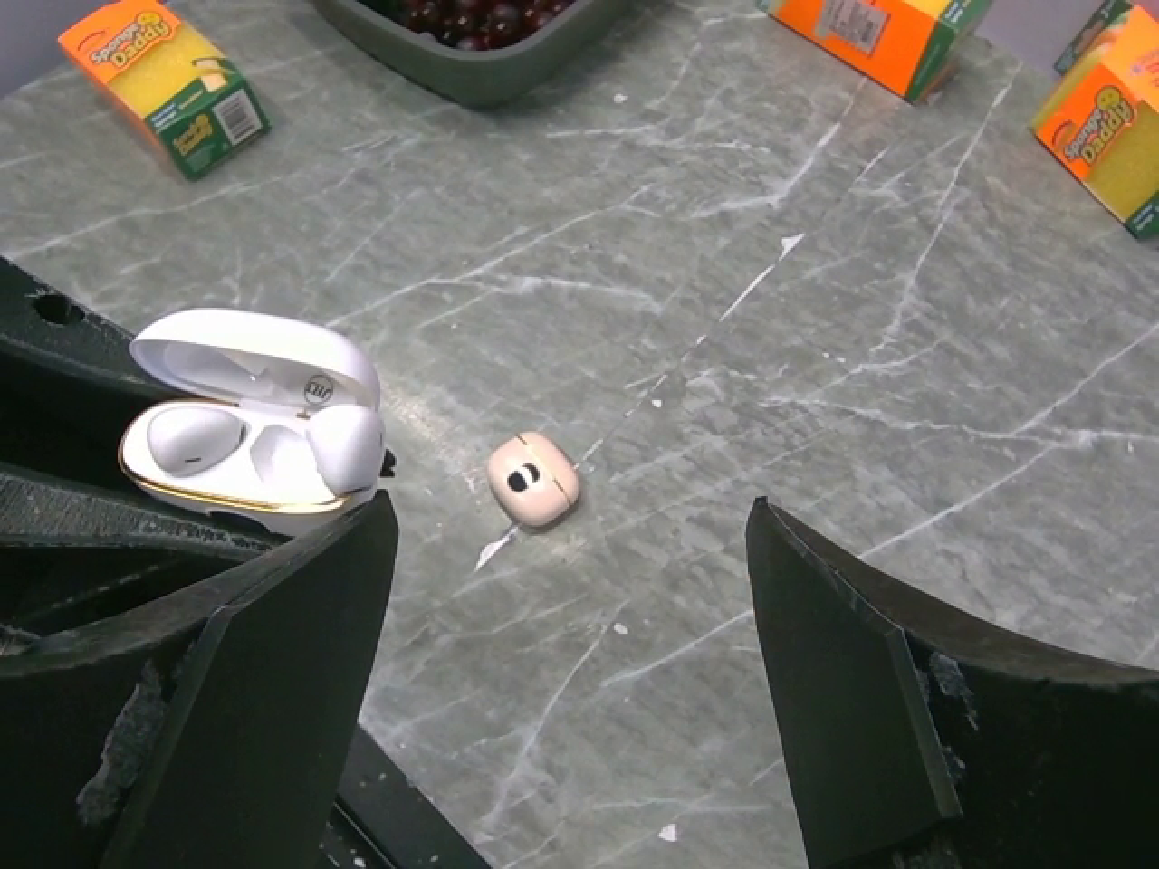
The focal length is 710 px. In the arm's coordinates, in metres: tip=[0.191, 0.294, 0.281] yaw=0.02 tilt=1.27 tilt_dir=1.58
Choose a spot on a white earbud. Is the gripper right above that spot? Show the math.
White earbud: at (191, 439)
Where the gripper would land: (574, 646)
Gap right in the picture ≈ -0.083 m
Gap up in the picture ≈ 0.017 m
Picture right, in the arm's axes = (cos(yaw), sin(yaw)) = (cos(0.02), sin(0.02)) = (1.000, 0.020)
Picture up, in the arm's axes = (-sin(yaw), cos(yaw)) = (-0.020, 1.000)
Move = gap right × picture right + gap up × picture up = -0.083 × (1.000, 0.020) + 0.017 × (-0.020, 1.000) = (-0.083, 0.015) m
Goal = tip + move = (0.191, 0.294) + (-0.083, 0.015) = (0.108, 0.309) m
Distance to move = √((-0.083)² + 0.015²) = 0.084 m
Lined up (within 0.02 m)? 0.084 ≥ 0.02, so no
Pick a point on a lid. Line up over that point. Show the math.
Lid: at (236, 357)
Where the gripper would land: (574, 646)
Gap right in the picture ≈ -0.072 m
Gap up in the picture ≈ 0.032 m
Picture right, in the arm's axes = (cos(yaw), sin(yaw)) = (cos(0.02), sin(0.02)) = (1.000, 0.020)
Picture up, in the arm's axes = (-sin(yaw), cos(yaw)) = (-0.020, 1.000)
Move = gap right × picture right + gap up × picture up = -0.072 × (1.000, 0.020) + 0.032 × (-0.020, 1.000) = (-0.073, 0.031) m
Goal = tip + move = (0.191, 0.294) + (-0.073, 0.031) = (0.118, 0.325) m
Distance to move = √((-0.073)² + 0.031²) = 0.079 m
Lined up to begin with (within 0.02 m)? 0.079 ≥ 0.02, so no
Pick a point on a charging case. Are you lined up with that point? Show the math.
Charging case: at (272, 370)
Where the gripper would land: (574, 646)
Gap right in the picture ≈ -0.066 m
Gap up in the picture ≈ 0.031 m
Picture right, in the arm's axes = (cos(yaw), sin(yaw)) = (cos(0.02), sin(0.02)) = (1.000, 0.020)
Picture up, in the arm's axes = (-sin(yaw), cos(yaw)) = (-0.020, 1.000)
Move = gap right × picture right + gap up × picture up = -0.066 × (1.000, 0.020) + 0.031 × (-0.020, 1.000) = (-0.067, 0.030) m
Goal = tip + move = (0.191, 0.294) + (-0.067, 0.030) = (0.124, 0.324) m
Distance to move = √((-0.067)² + 0.030²) = 0.073 m
Lined up (within 0.02 m)? 0.073 ≥ 0.02, so no
